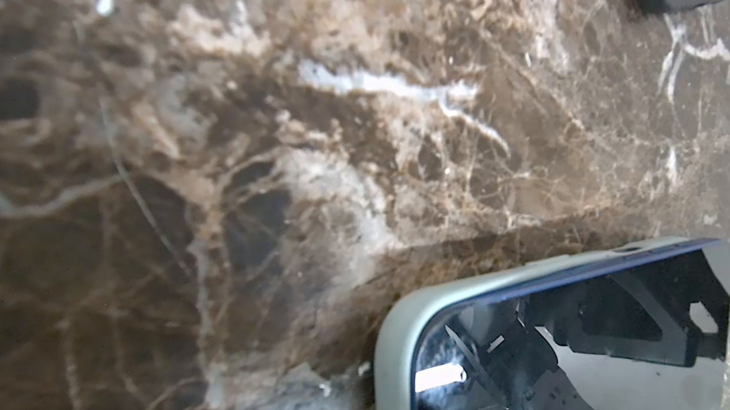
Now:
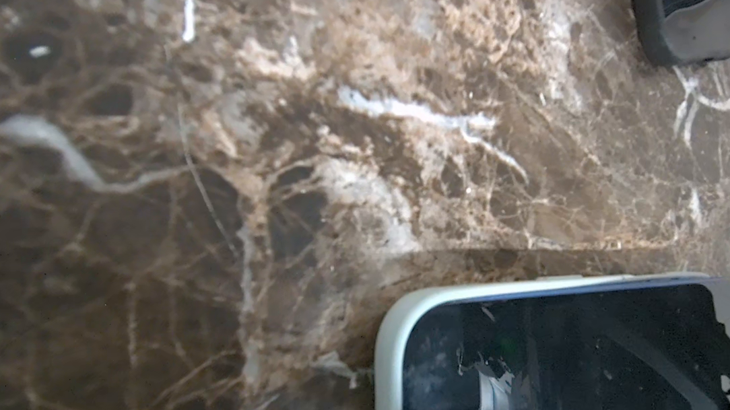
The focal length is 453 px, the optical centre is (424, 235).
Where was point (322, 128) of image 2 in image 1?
[281, 113]
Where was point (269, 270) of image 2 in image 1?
[228, 286]
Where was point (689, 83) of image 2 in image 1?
[677, 31]
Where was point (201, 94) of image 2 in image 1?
[128, 83]
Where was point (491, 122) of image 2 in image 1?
[473, 90]
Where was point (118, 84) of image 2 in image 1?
[17, 78]
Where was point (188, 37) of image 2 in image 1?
[105, 8]
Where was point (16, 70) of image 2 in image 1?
out of view
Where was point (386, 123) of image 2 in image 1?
[356, 101]
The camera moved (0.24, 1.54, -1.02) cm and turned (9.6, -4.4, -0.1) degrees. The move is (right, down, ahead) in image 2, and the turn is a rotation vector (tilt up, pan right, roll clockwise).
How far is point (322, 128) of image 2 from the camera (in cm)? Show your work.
Same point in image 1: (281, 113)
Lens distortion: small, but non-square pixels can throw off triangulation
Estimated depth ≈ 10.0 cm
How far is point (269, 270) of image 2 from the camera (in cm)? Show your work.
Same point in image 1: (228, 286)
Lens distortion: small
Corrected for the turn = (228, 286) rotated by (-9.6, 4.4, 0.1) degrees = (262, 362)
Disparity in y = 362 - 270 = 92 px
Pixels from centre = 362 - 235 = 127 px
Depth = (focal length · move down - pixels from centre · move ahead) / disparity = (453 · 1.54 - 127 · (-1.02)) / 92 = (697.62 - (-129.54)) / 92 = 827.16 / 92 = 9.0 cm
